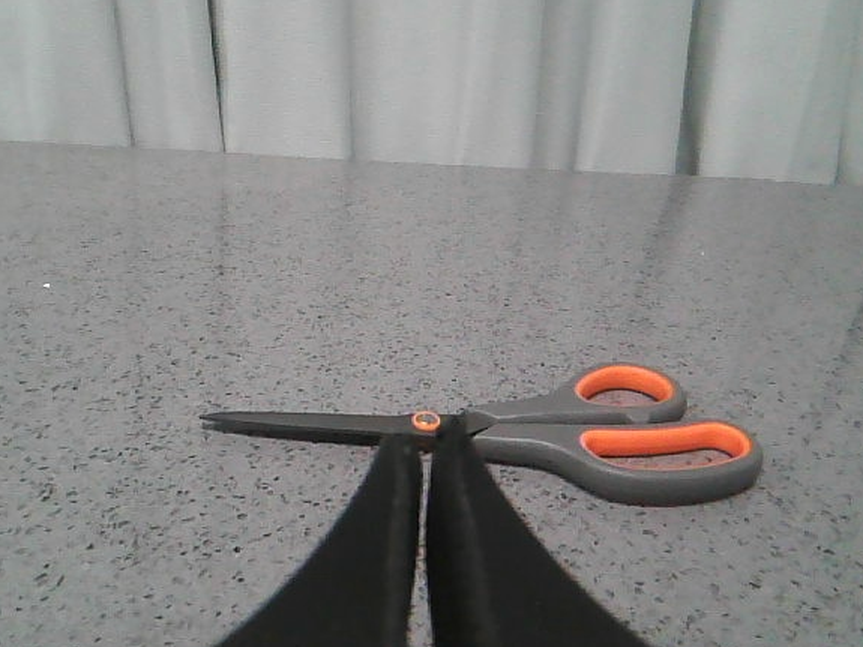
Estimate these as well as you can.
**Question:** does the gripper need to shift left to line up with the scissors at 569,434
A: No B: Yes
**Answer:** A: No

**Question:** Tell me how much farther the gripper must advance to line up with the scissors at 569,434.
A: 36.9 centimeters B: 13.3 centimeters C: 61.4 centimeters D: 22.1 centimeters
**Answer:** B: 13.3 centimeters

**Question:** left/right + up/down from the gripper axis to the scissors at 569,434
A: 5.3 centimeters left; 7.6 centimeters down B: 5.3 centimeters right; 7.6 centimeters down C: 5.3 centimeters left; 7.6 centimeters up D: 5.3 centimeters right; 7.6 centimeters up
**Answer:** B: 5.3 centimeters right; 7.6 centimeters down

